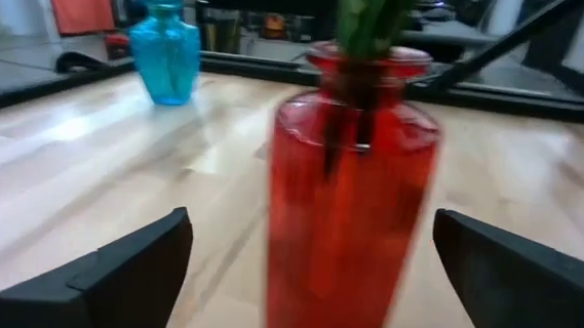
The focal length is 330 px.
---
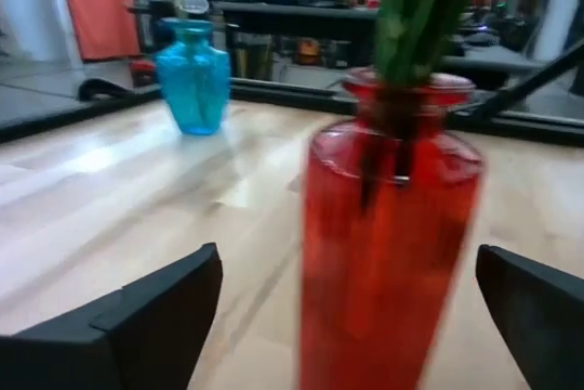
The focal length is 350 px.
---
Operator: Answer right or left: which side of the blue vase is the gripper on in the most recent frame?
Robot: right
